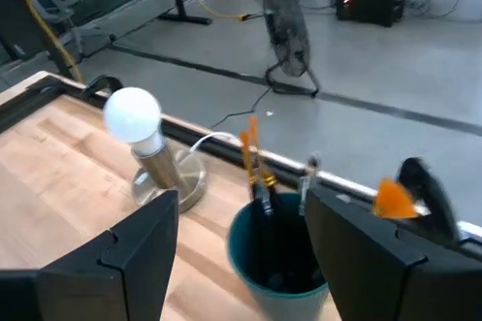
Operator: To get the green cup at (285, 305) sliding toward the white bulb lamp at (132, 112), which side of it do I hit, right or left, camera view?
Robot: Right.
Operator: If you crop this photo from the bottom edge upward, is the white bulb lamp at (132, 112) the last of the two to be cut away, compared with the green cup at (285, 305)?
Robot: Yes.
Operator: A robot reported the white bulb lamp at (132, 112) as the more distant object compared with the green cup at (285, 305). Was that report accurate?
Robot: Yes.
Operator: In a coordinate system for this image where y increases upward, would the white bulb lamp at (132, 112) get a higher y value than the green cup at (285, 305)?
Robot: Yes.
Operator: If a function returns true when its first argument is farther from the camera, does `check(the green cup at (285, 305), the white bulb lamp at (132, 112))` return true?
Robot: No.
